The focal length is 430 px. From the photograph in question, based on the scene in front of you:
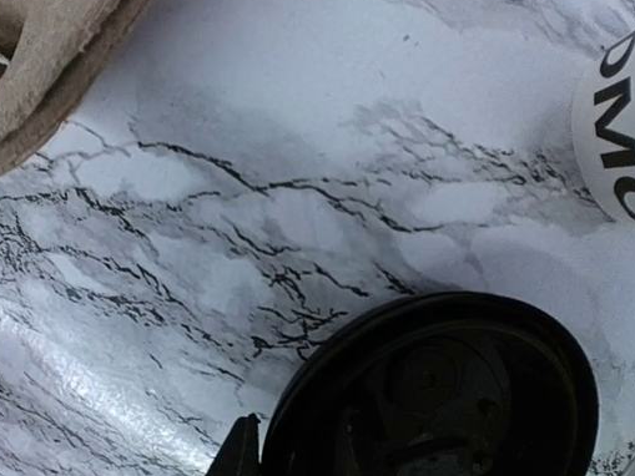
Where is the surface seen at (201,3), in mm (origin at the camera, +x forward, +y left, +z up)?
(106, 32, 66)

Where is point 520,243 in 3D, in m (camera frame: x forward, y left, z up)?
(0.119, -0.061, -0.002)

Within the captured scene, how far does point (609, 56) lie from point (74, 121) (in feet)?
0.514

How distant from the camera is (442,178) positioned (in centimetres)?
11.5

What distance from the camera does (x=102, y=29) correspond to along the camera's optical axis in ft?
0.188

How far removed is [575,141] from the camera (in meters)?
0.117

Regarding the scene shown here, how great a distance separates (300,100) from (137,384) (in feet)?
0.297

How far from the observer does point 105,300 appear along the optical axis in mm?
107

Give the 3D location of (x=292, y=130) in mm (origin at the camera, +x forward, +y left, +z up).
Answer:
(110, 6, 28)

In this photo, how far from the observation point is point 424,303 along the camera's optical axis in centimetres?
10.2

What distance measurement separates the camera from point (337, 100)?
11.1 centimetres

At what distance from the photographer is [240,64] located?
0.355 feet

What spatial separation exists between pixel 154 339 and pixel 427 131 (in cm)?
9.4

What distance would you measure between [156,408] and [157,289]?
0.115 feet

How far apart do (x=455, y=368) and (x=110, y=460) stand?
105 millimetres

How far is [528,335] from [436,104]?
68mm

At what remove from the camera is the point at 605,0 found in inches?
4.72

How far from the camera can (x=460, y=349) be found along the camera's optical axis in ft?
0.352
